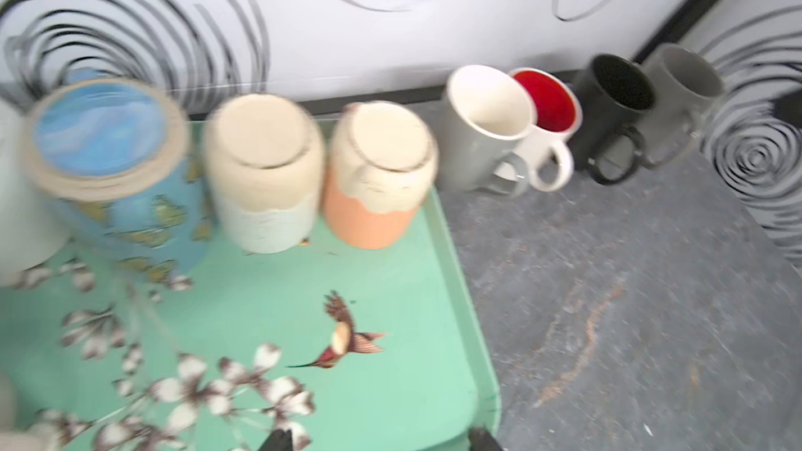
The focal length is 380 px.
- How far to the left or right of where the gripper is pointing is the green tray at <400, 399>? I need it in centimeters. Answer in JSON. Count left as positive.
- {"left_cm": -1.5}
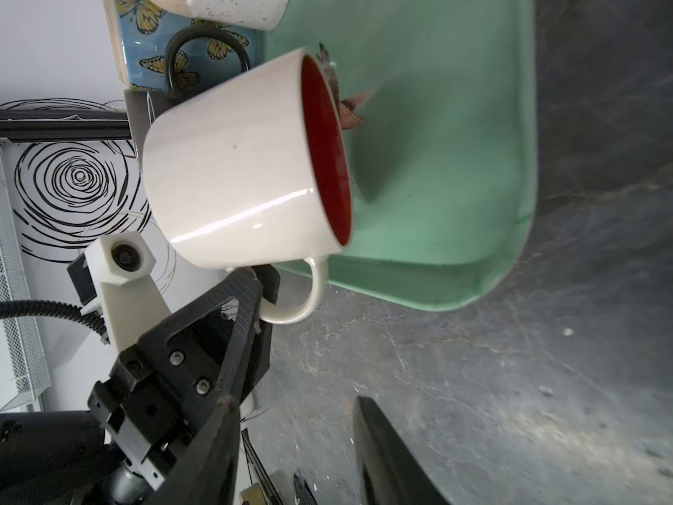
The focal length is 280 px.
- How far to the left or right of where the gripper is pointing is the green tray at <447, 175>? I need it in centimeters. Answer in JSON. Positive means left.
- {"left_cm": -6.3}
